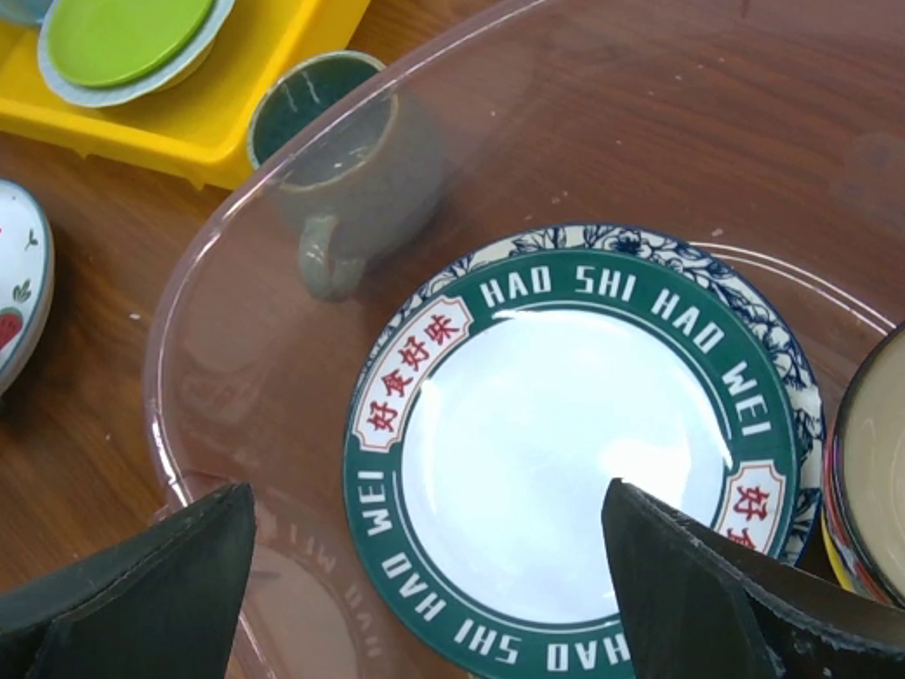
the tan bowl at (902, 443) horizontal side vs hand	right
gripper approach distance the tan bowl at (902, 443) (cm)	5.5
